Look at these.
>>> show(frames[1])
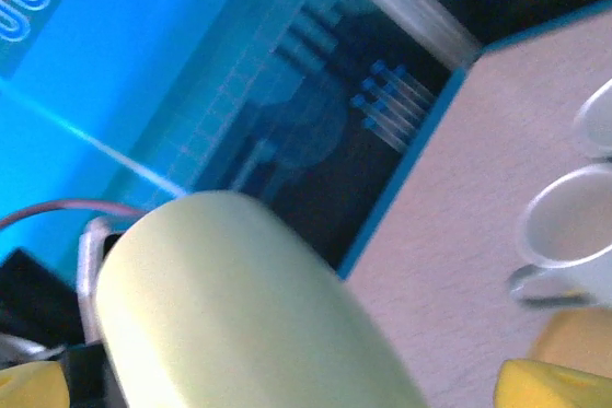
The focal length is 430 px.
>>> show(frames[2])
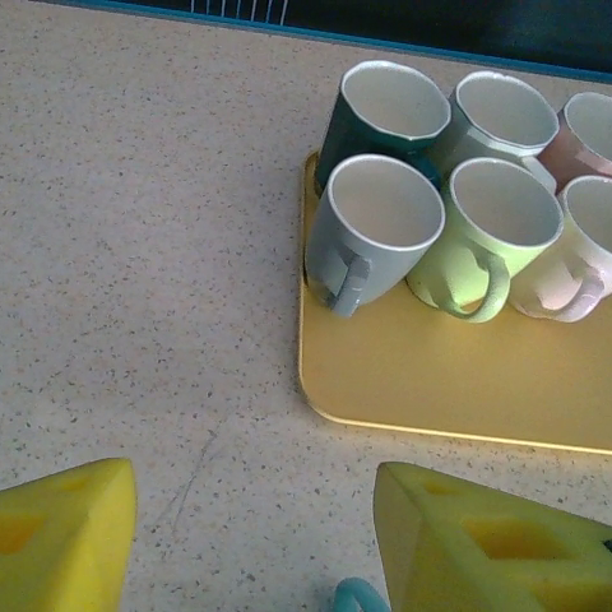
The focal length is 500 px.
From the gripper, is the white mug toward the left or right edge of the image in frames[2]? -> right
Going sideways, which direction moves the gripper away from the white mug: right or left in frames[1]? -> left
